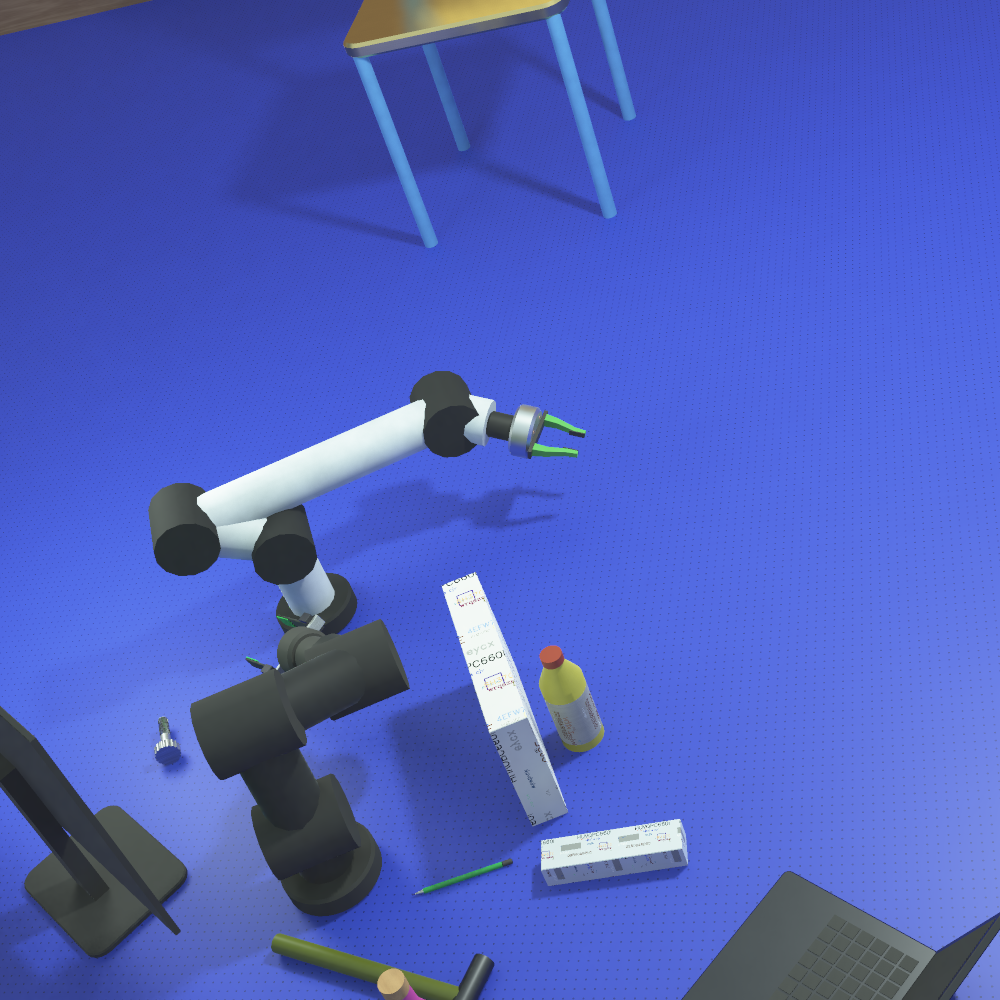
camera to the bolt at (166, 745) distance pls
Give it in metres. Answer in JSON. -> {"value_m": 2.29}
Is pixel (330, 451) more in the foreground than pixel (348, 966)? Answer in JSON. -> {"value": false}
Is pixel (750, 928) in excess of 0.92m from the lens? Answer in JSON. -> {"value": true}
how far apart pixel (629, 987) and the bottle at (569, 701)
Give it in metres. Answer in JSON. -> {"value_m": 0.38}
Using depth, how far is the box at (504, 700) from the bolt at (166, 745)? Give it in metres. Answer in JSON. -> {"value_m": 0.62}
